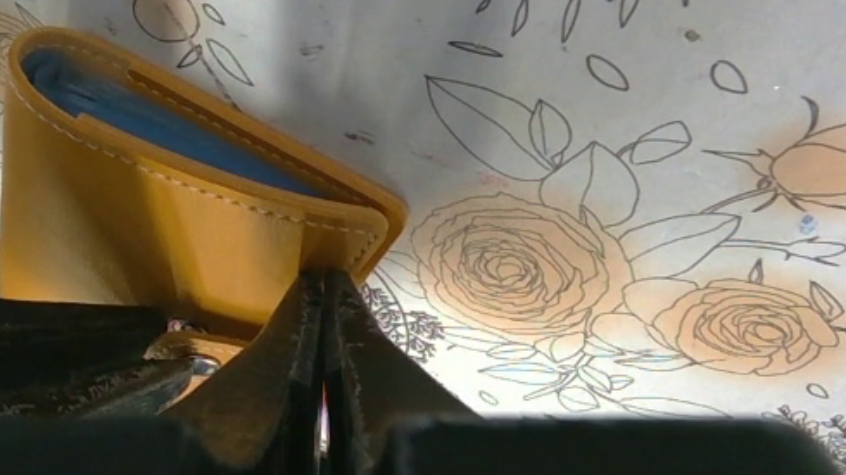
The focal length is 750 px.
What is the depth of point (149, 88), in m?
0.136
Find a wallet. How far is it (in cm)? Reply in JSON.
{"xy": [171, 206], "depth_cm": 13.3}
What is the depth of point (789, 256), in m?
0.117
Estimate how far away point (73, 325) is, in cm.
13.6
